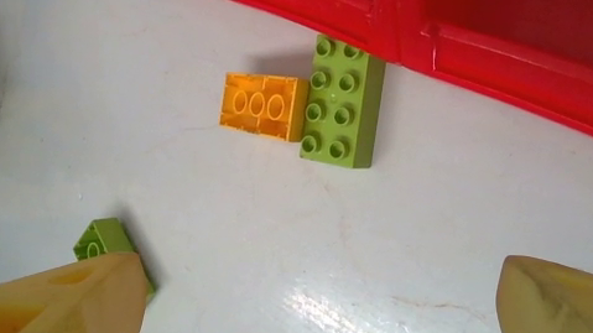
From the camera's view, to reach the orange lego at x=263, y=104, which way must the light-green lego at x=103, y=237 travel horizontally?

right

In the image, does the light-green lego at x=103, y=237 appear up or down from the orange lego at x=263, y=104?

down

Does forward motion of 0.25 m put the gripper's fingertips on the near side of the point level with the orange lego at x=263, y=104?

nope

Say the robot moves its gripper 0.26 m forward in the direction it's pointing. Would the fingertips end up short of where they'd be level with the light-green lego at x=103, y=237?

nope

